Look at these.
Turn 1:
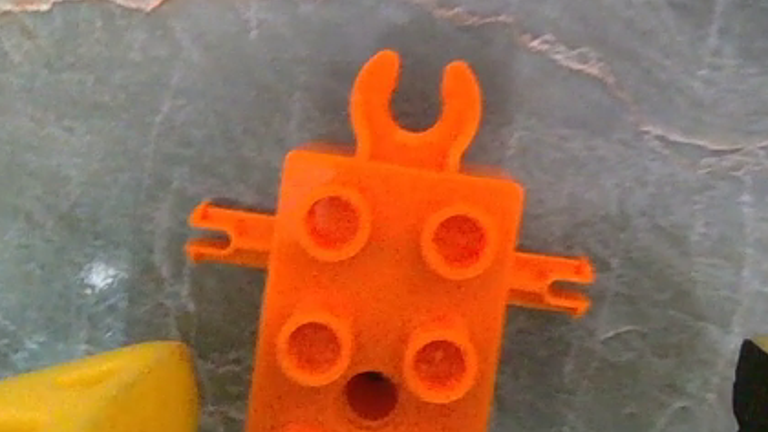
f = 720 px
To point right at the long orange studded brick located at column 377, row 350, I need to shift 0.010 m to the left and 0.003 m up.
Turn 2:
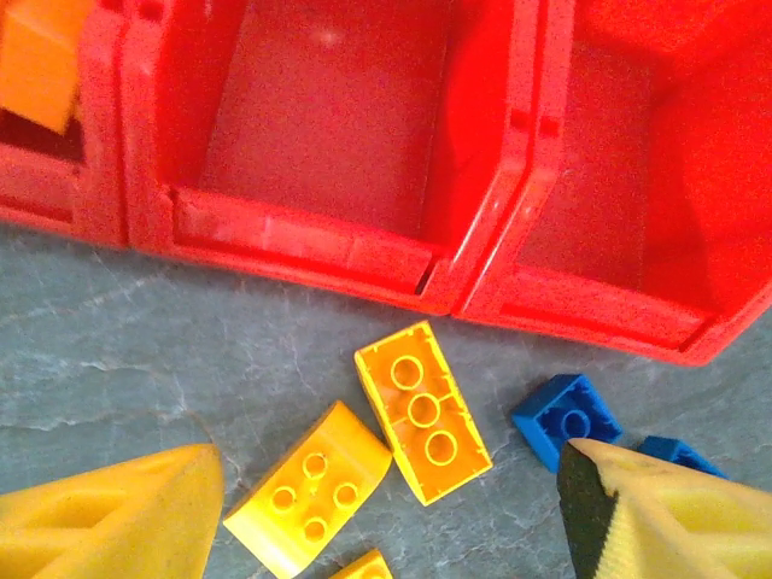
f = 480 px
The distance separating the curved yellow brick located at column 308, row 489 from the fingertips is 0.092 m.
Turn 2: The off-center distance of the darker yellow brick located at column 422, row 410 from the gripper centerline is 0.014 m to the right.
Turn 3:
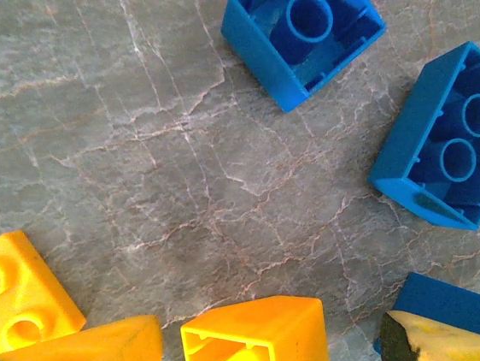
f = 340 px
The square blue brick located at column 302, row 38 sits 0.079 m from the gripper's fingertips.
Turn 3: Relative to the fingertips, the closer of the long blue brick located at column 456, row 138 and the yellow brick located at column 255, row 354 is the yellow brick.
